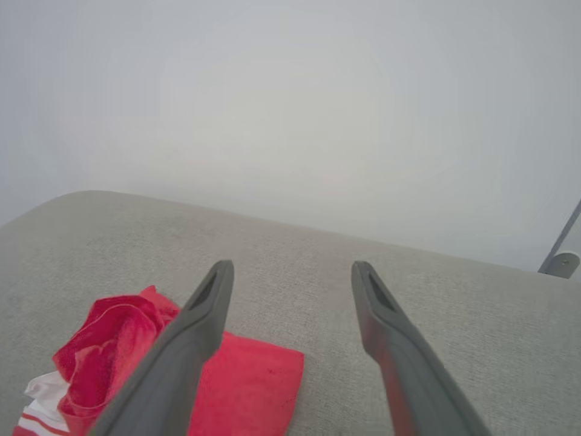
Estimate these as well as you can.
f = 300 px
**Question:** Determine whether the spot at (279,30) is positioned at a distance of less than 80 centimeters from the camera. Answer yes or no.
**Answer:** Yes.

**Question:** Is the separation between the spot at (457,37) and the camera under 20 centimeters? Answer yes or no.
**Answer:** No.

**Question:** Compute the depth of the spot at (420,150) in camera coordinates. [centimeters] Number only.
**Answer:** 49.4

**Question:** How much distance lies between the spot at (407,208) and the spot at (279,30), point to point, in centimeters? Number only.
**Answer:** 37.2

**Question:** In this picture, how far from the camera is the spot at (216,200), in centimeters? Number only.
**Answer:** 71.4

